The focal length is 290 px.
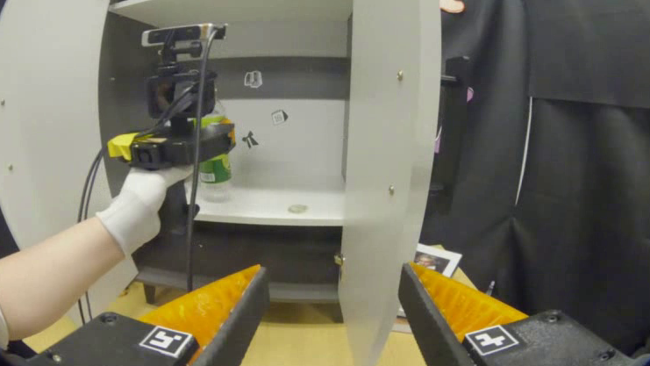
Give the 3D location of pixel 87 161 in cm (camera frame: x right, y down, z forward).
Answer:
(-41.6, -3.1, 35.8)

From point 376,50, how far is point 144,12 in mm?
499

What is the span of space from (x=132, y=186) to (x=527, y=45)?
1.328 metres

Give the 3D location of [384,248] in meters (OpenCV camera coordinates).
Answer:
(0.053, 0.068, 0.244)

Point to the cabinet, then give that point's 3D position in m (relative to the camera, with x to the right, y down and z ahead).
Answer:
[255, 102], at (-0.174, -0.226, 0.662)

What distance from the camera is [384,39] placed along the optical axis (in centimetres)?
22.3

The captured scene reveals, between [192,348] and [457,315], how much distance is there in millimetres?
98

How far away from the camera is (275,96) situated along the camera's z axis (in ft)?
2.160

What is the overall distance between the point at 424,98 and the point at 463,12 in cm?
102.6

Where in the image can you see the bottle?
[217,171]

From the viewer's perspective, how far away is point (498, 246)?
1.095 meters

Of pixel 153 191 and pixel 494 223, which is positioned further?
pixel 494 223

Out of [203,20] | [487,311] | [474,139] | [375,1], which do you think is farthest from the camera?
[474,139]

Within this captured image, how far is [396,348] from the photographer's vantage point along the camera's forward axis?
1.632 feet

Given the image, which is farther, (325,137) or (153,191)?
(325,137)

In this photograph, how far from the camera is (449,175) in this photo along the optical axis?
0.211 meters

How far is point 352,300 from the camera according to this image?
39.9 centimetres

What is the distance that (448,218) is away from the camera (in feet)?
3.509

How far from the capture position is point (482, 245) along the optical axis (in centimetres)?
110.5
